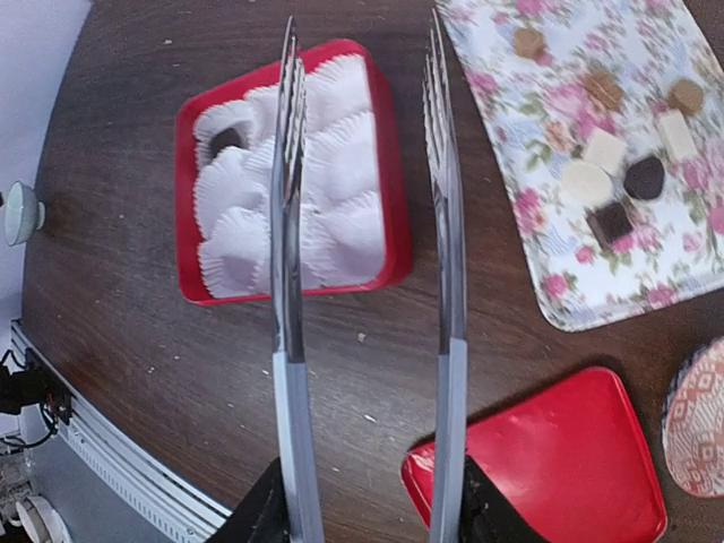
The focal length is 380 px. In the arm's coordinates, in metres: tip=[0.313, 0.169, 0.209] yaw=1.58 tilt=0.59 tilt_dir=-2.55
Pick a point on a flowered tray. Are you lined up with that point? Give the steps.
Flowered tray: at (539, 113)
Going straight down, the gripper lands at: (373, 474)
Gap right in the image ≈ 0.069 m
Gap up in the image ≈ 0.178 m
Image right, in the arm's axes = (cos(yaw), sin(yaw)) = (cos(1.58), sin(1.58)) = (-0.009, 1.000)
Image up, in the arm's axes = (-sin(yaw), cos(yaw)) = (-1.000, -0.009)
Move = gap right * image right + gap up * image up = 0.069 * (-0.009, 1.000) + 0.178 * (-1.000, -0.009) = (-0.179, 0.067) m
New position = tip + move = (0.313, 0.169) + (-0.179, 0.067) = (0.134, 0.236) m
Length of the move = sqrt((-0.179)^2 + 0.067^2) = 0.191 m
Lined up (within 0.02 m)? 0.191 >= 0.02, so no
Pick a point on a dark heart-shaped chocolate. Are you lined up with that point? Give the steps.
Dark heart-shaped chocolate: at (647, 174)
Going straight down, the gripper lands at: (373, 474)
Gap right in the image ≈ 0.141 m
Gap up in the image ≈ 0.123 m
Image right, in the arm's axes = (cos(yaw), sin(yaw)) = (cos(1.58), sin(1.58)) = (-0.009, 1.000)
Image up, in the arm's axes = (-sin(yaw), cos(yaw)) = (-1.000, -0.009)
Move = gap right * image right + gap up * image up = 0.141 * (-0.009, 1.000) + 0.123 * (-1.000, -0.009) = (-0.124, 0.140) m
New position = tip + move = (0.313, 0.169) + (-0.124, 0.140) = (0.189, 0.309) m
Length of the move = sqrt((-0.124)^2 + 0.140^2) = 0.187 m
Lined up (within 0.02 m)? 0.187 >= 0.02, so no
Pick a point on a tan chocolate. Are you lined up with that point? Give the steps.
Tan chocolate: at (528, 40)
Going straight down, the gripper lands at: (373, 474)
Gap right in the image ≈ 0.070 m
Gap up in the image ≈ 0.234 m
Image right, in the arm's axes = (cos(yaw), sin(yaw)) = (cos(1.58), sin(1.58)) = (-0.009, 1.000)
Image up, in the arm's axes = (-sin(yaw), cos(yaw)) = (-1.000, -0.009)
Move = gap right * image right + gap up * image up = 0.070 * (-0.009, 1.000) + 0.234 * (-1.000, -0.009) = (-0.235, 0.068) m
New position = tip + move = (0.313, 0.169) + (-0.235, 0.068) = (0.078, 0.237) m
Length of the move = sqrt((-0.235)^2 + 0.068^2) = 0.245 m
Lined up (within 0.02 m)? 0.245 >= 0.02, so no
